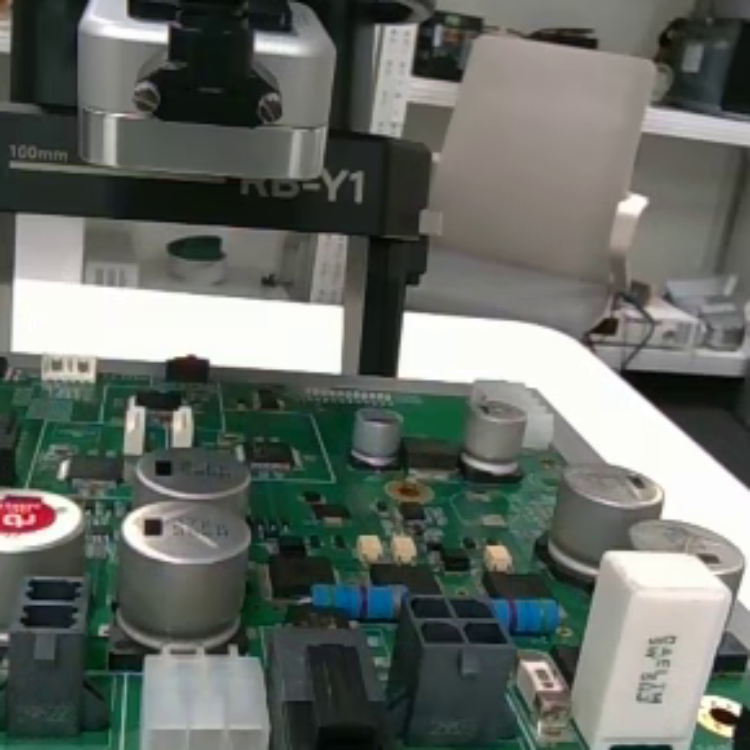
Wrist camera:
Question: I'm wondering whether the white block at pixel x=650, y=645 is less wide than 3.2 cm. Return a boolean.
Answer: true

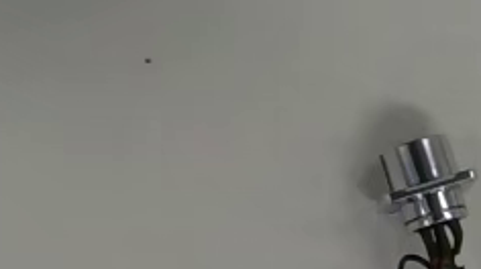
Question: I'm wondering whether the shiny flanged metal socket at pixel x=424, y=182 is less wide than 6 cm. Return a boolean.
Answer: true

